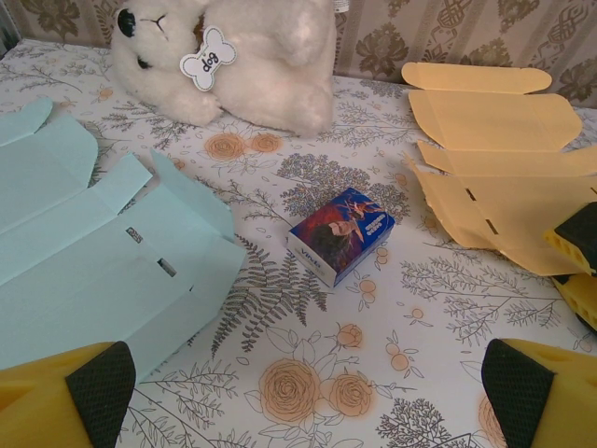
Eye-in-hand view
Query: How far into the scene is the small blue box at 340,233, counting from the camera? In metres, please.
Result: Estimated at 0.281 metres.
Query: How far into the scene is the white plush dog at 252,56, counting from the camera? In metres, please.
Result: Estimated at 0.323 metres.
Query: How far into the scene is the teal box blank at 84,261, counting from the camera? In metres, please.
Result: Estimated at 0.274 metres.
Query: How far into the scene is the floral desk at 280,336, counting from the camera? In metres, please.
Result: Estimated at 0.259 metres.
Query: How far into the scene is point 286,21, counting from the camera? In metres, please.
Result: Estimated at 0.286 metres.
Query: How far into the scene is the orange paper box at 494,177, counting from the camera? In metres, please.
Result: Estimated at 0.384 metres.
